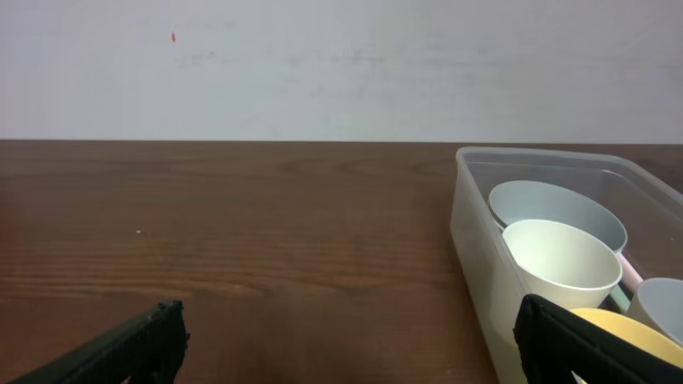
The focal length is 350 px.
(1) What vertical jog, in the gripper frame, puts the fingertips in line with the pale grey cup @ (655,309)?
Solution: Down: 84 millimeters.
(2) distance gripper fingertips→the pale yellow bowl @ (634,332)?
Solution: ~197 millimeters.
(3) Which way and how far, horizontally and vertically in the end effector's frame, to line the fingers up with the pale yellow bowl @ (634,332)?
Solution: Right: 165 millimeters, down: 84 millimeters.
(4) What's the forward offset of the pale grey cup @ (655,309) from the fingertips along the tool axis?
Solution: ~86 millimeters.
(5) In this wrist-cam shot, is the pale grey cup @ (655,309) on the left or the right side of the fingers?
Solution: Right.
